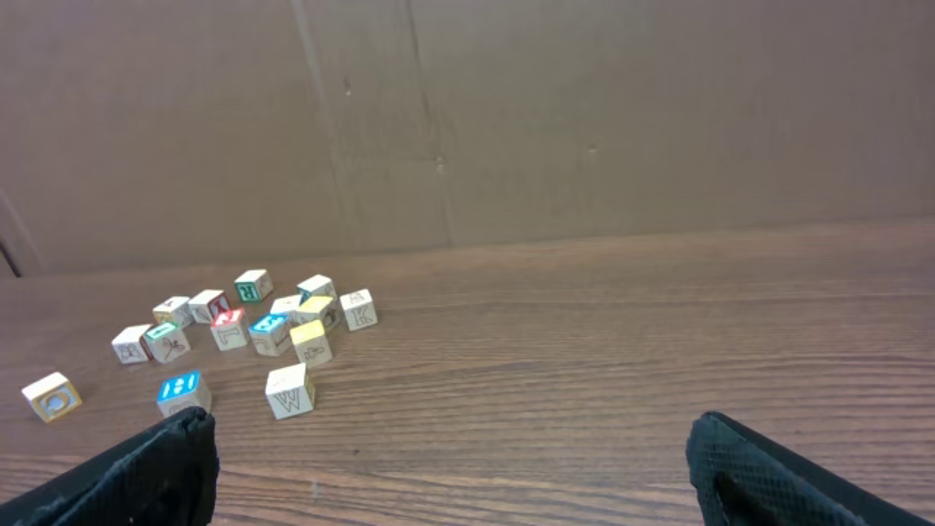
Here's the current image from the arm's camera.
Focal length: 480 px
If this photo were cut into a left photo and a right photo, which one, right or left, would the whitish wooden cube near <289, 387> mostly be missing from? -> Right.
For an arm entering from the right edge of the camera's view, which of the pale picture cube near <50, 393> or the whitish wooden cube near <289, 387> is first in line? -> The whitish wooden cube.
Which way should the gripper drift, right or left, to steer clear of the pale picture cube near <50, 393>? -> Right.
